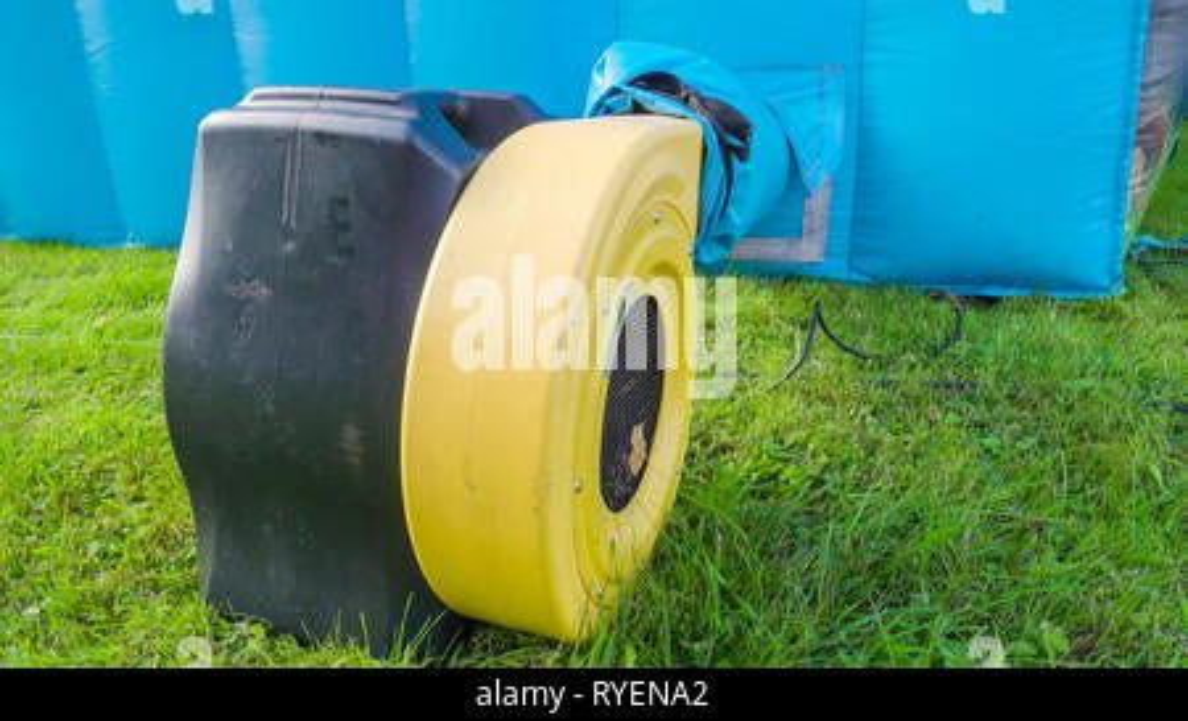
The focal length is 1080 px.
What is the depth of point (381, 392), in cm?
95.9
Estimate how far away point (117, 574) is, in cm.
123.2
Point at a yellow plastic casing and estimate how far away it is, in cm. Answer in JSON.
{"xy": [539, 418], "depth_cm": 90.8}
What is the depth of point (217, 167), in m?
1.007
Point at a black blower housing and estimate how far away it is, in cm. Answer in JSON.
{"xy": [312, 347], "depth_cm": 97.1}
